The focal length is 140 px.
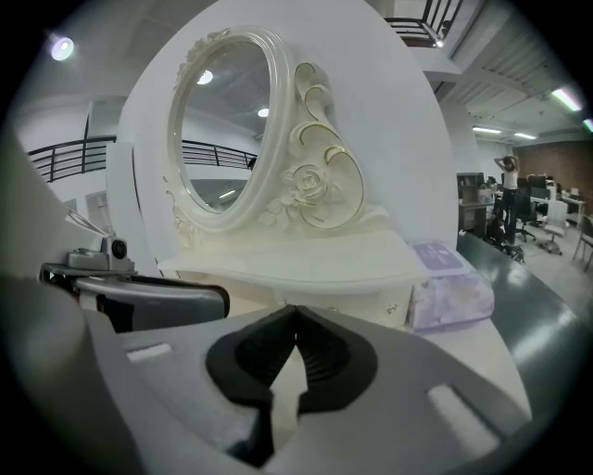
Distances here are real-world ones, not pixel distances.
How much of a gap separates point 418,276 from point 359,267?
55 mm

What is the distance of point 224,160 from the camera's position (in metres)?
4.995

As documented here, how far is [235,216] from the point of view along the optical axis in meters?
0.305

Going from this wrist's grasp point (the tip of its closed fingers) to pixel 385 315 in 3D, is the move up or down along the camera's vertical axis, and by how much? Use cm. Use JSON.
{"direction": "down", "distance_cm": 3.8}

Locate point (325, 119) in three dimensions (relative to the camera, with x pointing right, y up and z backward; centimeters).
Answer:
(4.7, 19.4, -18.6)

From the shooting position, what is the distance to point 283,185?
0.831 ft

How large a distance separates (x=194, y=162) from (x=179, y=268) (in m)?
5.819

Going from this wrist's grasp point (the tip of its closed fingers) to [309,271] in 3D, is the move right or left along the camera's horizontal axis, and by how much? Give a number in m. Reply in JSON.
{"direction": "right", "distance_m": 0.021}

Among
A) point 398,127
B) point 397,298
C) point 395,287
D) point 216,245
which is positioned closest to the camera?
point 395,287

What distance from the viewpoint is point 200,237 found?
41.7 cm

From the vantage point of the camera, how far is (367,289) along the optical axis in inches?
4.26

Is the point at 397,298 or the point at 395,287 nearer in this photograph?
the point at 395,287

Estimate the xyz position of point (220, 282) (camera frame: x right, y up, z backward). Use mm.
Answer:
(-228, -132, -373)

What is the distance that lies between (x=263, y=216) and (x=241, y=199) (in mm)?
61

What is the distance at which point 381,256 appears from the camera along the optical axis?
143mm

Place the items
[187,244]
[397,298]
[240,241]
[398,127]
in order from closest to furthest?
[397,298], [398,127], [240,241], [187,244]

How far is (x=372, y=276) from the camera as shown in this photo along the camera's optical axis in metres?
0.111

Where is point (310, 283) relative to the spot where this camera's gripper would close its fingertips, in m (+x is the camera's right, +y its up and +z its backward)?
(0.020, 0.009, -0.023)

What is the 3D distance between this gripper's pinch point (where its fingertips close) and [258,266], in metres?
0.100

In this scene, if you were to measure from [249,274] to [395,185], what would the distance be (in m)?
0.264

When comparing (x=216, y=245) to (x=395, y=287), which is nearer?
(x=395, y=287)

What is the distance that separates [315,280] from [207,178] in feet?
19.714

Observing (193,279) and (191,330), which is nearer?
(191,330)

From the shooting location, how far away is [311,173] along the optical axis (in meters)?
0.209

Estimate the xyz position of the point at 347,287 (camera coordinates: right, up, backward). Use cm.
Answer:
(4.4, -4.3, -11.4)

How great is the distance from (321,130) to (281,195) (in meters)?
0.134

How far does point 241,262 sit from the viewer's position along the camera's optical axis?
0.230 metres
